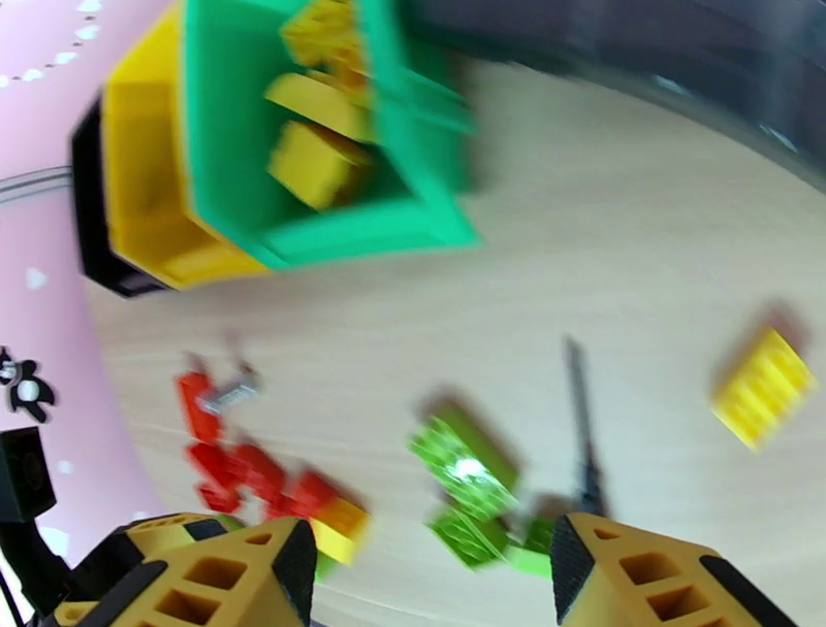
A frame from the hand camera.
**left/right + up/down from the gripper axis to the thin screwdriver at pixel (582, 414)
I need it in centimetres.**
right by 7.7 cm, down by 5.2 cm

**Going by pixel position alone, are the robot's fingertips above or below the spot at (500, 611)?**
above

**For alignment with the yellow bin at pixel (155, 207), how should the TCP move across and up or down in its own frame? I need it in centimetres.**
left by 20.2 cm, up by 4.1 cm

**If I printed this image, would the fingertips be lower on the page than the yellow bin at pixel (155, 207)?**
yes

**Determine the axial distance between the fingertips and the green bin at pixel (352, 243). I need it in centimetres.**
approx. 13.6 cm

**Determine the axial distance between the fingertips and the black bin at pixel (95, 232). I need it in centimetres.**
approx. 25.6 cm

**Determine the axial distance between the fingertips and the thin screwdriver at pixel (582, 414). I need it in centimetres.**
approx. 10.8 cm

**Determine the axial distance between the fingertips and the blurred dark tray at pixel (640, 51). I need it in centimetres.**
approx. 7.3 cm

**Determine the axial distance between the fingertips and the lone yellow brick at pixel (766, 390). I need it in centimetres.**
approx. 5.7 cm

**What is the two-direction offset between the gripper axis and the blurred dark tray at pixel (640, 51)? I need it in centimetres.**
right by 6.5 cm, up by 11.5 cm

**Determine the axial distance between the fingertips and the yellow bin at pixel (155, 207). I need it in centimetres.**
approx. 21.4 cm

